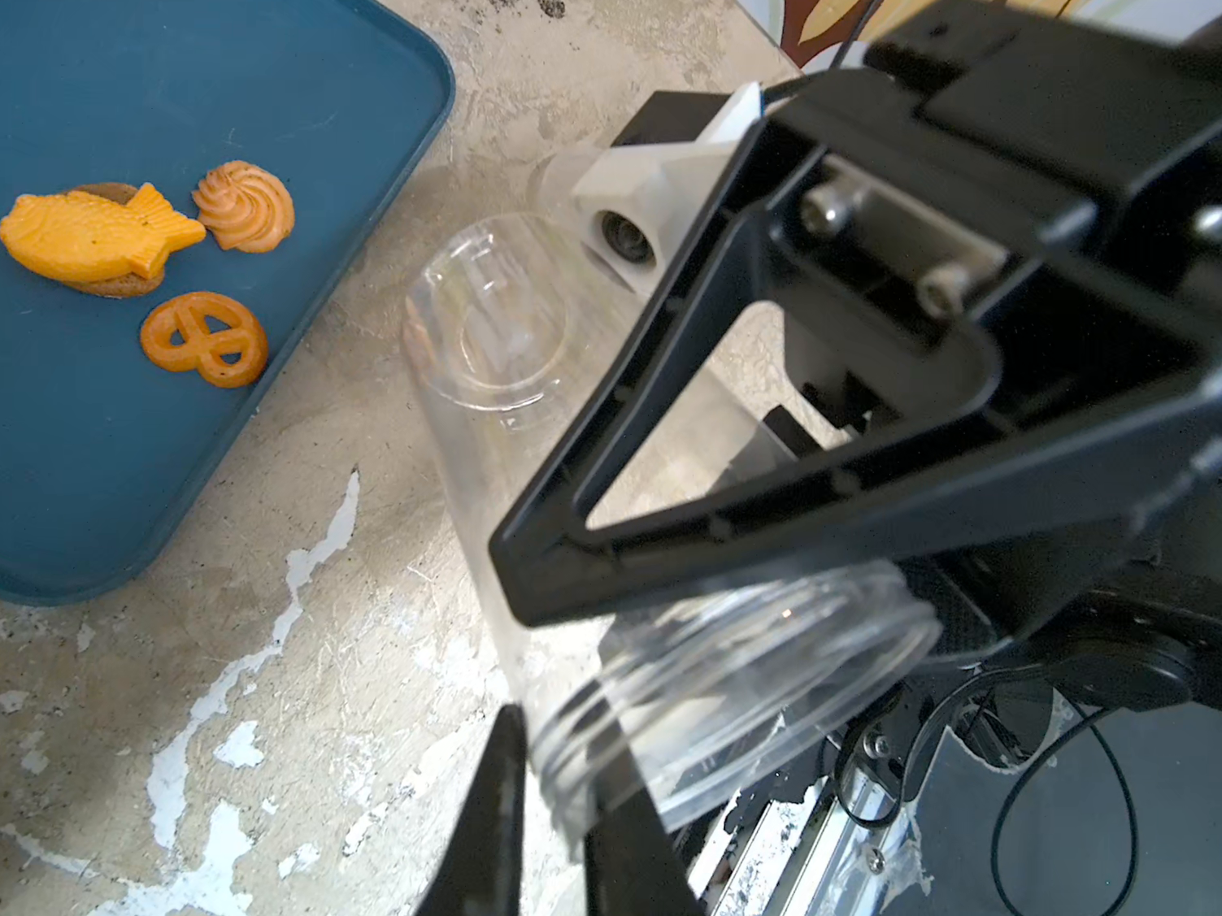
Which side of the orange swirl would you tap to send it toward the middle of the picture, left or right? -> left
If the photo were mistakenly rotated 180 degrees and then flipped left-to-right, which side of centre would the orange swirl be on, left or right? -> left
